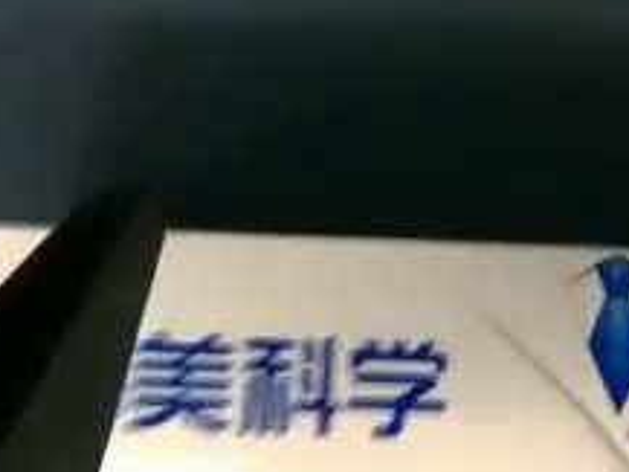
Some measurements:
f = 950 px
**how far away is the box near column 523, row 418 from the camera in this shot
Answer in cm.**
15.5 centimetres

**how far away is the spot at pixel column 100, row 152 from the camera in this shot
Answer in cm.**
22.2 centimetres

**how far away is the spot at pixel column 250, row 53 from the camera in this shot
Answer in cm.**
22.2 centimetres

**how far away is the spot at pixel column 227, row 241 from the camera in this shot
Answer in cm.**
16.7 centimetres

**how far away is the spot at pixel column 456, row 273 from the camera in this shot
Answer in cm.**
16.0 centimetres

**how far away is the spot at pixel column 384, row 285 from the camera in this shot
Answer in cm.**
16.2 centimetres

